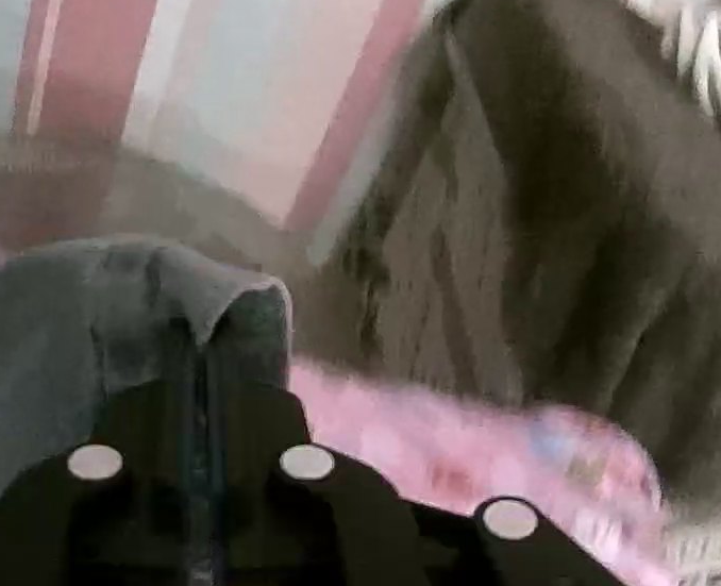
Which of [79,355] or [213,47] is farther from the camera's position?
[213,47]

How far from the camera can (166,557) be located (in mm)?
69

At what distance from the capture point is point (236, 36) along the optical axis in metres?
0.694

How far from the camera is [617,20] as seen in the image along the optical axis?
1.962 feet

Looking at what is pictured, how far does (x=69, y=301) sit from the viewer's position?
0.134 meters

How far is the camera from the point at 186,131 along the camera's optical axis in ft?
2.549

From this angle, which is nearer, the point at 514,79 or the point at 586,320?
the point at 586,320

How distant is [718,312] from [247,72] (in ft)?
1.891

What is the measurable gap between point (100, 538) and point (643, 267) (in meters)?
0.376

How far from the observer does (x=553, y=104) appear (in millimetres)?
470

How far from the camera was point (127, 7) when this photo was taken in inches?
25.81

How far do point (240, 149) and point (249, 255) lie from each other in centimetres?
14.8

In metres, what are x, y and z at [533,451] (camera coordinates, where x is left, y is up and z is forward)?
(-0.111, -0.101, 0.394)

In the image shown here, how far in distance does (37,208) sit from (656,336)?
2.089 feet

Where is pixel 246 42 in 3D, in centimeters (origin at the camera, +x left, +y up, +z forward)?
(12.5, 28.5, 70.0)

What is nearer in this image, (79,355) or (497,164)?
(79,355)

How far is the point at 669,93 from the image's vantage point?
0.524 meters

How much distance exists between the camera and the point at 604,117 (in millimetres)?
433

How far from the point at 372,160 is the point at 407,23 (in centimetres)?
18.7

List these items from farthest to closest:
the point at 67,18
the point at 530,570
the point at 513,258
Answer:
the point at 67,18
the point at 513,258
the point at 530,570

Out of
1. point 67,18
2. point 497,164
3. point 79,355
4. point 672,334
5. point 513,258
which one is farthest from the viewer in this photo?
point 67,18

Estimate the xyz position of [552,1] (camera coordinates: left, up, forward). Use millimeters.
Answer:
(-192, 257, 553)

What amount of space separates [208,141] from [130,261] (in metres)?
0.701
